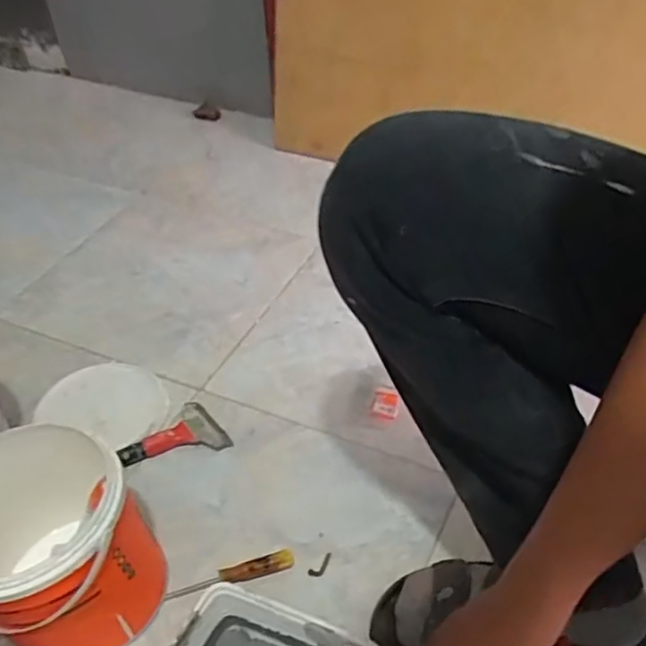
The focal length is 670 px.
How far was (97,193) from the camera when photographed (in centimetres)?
139.7

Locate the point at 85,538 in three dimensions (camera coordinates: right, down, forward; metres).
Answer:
(-0.209, 0.191, 0.585)

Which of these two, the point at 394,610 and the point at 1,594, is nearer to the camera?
the point at 1,594

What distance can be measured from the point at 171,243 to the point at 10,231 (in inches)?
11.85

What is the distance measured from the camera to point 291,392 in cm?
94.1

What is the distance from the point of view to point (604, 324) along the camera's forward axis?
0.470 m

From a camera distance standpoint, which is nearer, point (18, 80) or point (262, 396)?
point (262, 396)

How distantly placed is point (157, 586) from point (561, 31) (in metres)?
1.101

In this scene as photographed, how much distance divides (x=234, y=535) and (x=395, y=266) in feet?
1.523

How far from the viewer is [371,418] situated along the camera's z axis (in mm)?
895

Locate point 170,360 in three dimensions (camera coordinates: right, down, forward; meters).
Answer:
(-0.224, 0.059, 1.007)

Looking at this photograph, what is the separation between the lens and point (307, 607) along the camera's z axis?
70.7cm

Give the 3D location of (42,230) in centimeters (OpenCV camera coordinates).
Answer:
(-50.5, -16.0, 127.6)

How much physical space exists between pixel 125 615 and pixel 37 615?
9.1 centimetres

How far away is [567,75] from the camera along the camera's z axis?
1.313 metres

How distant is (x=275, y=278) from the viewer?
1.131 m

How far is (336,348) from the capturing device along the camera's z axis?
3.272ft

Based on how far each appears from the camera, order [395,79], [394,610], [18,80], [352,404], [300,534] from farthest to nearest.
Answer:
[18,80] → [395,79] → [352,404] → [300,534] → [394,610]

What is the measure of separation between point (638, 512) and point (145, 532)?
1.709 ft

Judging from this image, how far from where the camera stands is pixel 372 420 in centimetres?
89.3

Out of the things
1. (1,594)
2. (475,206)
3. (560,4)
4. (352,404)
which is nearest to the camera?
(475,206)

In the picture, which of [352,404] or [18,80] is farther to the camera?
[18,80]

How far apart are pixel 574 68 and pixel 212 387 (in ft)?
2.979
